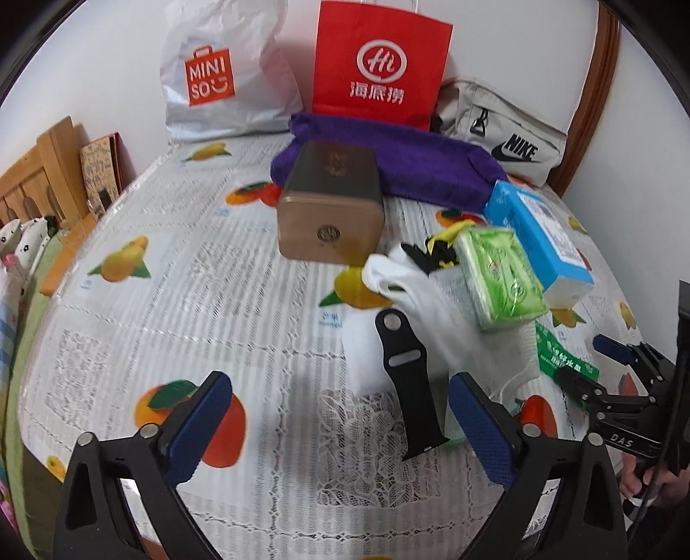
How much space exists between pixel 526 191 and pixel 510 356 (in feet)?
0.810

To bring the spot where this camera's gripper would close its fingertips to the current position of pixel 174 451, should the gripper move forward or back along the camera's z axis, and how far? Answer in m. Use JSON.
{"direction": "back", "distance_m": 0.073}

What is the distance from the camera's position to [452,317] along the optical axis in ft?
0.500

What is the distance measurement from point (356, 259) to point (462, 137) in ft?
1.353

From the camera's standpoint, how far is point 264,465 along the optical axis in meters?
0.130

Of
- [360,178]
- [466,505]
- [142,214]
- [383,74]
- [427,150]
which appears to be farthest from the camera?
[427,150]

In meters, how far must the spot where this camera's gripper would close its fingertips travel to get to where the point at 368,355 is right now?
0.031

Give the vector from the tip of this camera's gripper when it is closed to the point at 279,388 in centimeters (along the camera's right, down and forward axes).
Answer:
(-3.9, 2.2, 2.9)

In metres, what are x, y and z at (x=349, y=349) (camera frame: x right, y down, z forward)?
(0.006, 0.033, 0.172)

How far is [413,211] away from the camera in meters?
0.290

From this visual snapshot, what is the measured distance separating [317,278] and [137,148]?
28.06 inches

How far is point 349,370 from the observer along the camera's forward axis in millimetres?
171

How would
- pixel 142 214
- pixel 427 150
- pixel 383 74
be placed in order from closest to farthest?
pixel 142 214 → pixel 383 74 → pixel 427 150

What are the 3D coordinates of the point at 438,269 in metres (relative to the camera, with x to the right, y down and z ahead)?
(0.072, -0.022, 0.185)

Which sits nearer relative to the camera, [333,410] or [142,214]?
[333,410]

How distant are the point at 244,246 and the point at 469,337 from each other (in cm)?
19.8

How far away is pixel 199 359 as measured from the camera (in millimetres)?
161

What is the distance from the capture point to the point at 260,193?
0.277 m

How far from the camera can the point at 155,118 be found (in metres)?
0.422

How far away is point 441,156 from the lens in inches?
15.99

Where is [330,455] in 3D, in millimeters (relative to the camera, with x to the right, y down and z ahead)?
(-6, 93, 139)

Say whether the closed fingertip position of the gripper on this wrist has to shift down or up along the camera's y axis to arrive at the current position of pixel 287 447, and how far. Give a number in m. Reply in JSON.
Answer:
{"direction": "down", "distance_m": 0.054}

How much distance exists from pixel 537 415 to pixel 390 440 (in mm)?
134

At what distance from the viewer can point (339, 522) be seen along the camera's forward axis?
4.45 inches

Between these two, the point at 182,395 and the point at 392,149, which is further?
the point at 392,149

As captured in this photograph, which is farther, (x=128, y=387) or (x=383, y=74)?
(x=383, y=74)

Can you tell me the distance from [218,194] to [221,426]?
0.828 feet
